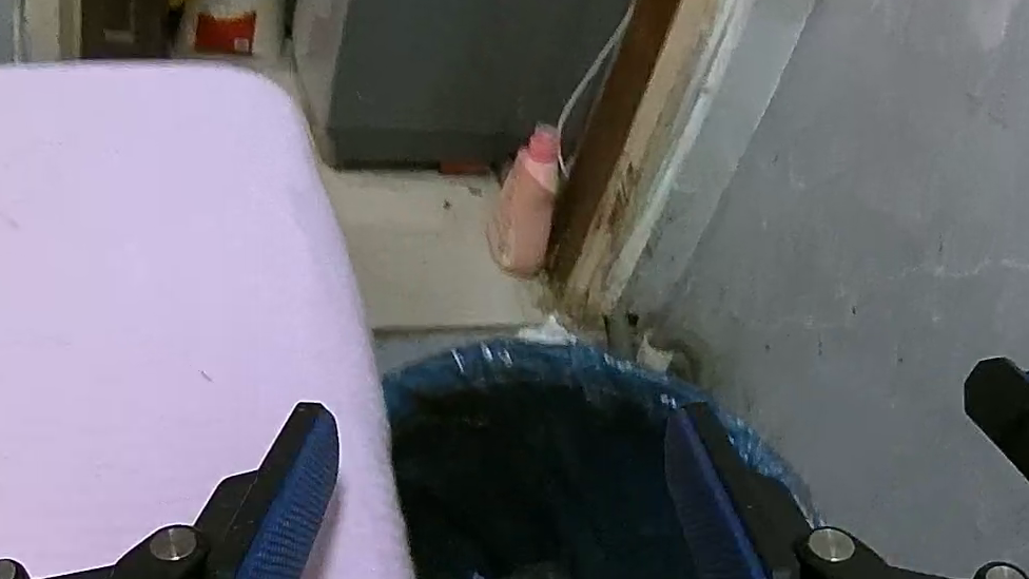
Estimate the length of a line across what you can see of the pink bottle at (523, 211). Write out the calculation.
True size: about 23.6 cm
Endpoints: (510, 274), (542, 126)
Size in pixels = sqrt((542 - 510)^2 + (274 - 126)^2) = 151 px
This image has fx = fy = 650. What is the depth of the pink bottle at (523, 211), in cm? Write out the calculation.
Depth = focal length * true size / size in pixels = 650 * 23.6 / 151 = 101.6 cm
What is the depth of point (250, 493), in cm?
7.9
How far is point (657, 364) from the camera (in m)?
0.870
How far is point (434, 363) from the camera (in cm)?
32.9
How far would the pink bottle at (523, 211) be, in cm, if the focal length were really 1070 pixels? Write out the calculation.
Depth = focal length * true size / size in pixels = 1070 * 23.6 / 151 = 167.2 cm
